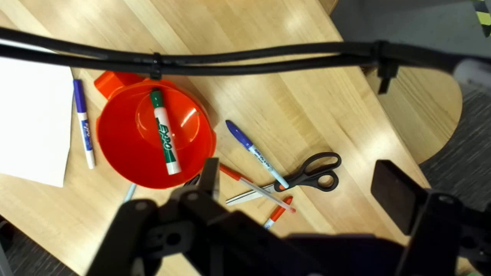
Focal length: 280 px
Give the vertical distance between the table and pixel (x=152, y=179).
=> 67 mm
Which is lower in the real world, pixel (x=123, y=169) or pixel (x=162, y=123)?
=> pixel (x=162, y=123)
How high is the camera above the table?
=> 408 mm
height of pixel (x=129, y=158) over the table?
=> 50 mm
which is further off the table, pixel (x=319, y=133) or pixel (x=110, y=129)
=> pixel (x=110, y=129)
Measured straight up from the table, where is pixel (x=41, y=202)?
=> 0 mm
